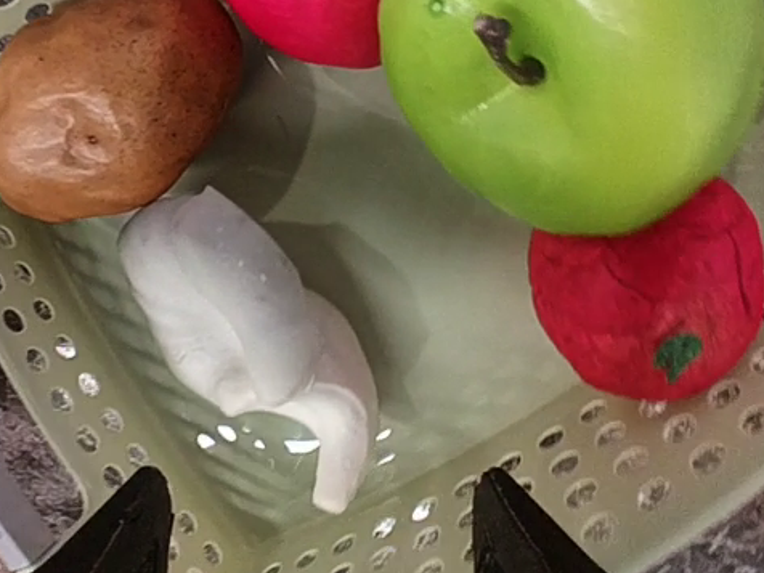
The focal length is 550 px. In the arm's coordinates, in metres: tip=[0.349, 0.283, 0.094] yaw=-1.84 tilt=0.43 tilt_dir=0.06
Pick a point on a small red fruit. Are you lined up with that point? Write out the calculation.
Small red fruit: pixel (650, 313)
Where the gripper would land: (350, 402)
Offset right in the picture ≈ 0.067 m
Offset up in the picture ≈ 0.032 m
Picture right, in the arm's axes = (cos(yaw), sin(yaw)) = (cos(-1.84), sin(-1.84)) = (-0.266, -0.964)
Picture up, in the arm's axes = (-sin(yaw), cos(yaw)) = (0.964, -0.266)
Move = offset right × picture right + offset up × picture up = 0.067 × (-0.266, -0.964) + 0.032 × (0.964, -0.266) = (0.013, -0.073) m
Goal = tip + move = (0.349, 0.283) + (0.013, -0.073) = (0.362, 0.210) m
Distance to move = √(0.013² + (-0.073)²) = 0.074 m
Lined up (within 0.02 m)? 0.074 ≥ 0.02, so no
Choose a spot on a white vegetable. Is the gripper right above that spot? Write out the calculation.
White vegetable: pixel (256, 342)
Where the gripper would land: (350, 402)
Offset right in the picture ≈ -0.020 m
Offset up in the picture ≈ 0.023 m
Picture right, in the arm's axes = (cos(yaw), sin(yaw)) = (cos(-1.84), sin(-1.84)) = (-0.266, -0.964)
Picture up, in the arm's axes = (-sin(yaw), cos(yaw)) = (0.964, -0.266)
Move = offset right × picture right + offset up × picture up = -0.020 × (-0.266, -0.964) + 0.023 × (0.964, -0.266) = (0.027, 0.013) m
Goal = tip + move = (0.349, 0.283) + (0.027, 0.013) = (0.376, 0.296) m
Distance to move = √(0.027² + 0.013²) = 0.030 m
Lined up (within 0.02 m)? 0.030 ≥ 0.02, so no
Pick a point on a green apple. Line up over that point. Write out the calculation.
Green apple: pixel (577, 21)
Where the gripper would land: (350, 402)
Offset right in the picture ≈ 0.040 m
Offset up in the picture ≈ 0.082 m
Picture right, in the arm's axes = (cos(yaw), sin(yaw)) = (cos(-1.84), sin(-1.84)) = (-0.266, -0.964)
Picture up, in the arm's axes = (-sin(yaw), cos(yaw)) = (0.964, -0.266)
Move = offset right × picture right + offset up × picture up = 0.040 × (-0.266, -0.964) + 0.082 × (0.964, -0.266) = (0.068, -0.060) m
Goal = tip + move = (0.349, 0.283) + (0.068, -0.060) = (0.417, 0.223) m
Distance to move = √(0.068² + (-0.060)²) = 0.091 m
Lined up before the move (within 0.02 m)? 0.091 ≥ 0.02, so no
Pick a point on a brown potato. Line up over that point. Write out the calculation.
Brown potato: pixel (105, 97)
Where the gripper would land: (350, 402)
Offset right in the picture ≈ -0.058 m
Offset up in the picture ≈ 0.081 m
Picture right, in the arm's axes = (cos(yaw), sin(yaw)) = (cos(-1.84), sin(-1.84)) = (-0.266, -0.964)
Picture up, in the arm's axes = (-sin(yaw), cos(yaw)) = (0.964, -0.266)
Move = offset right × picture right + offset up × picture up = -0.058 × (-0.266, -0.964) + 0.081 × (0.964, -0.266) = (0.094, 0.034) m
Goal = tip + move = (0.349, 0.283) + (0.094, 0.034) = (0.443, 0.317) m
Distance to move = √(0.094² + 0.034²) = 0.100 m
Lined up before the move (within 0.02 m)? 0.100 ≥ 0.02, so no
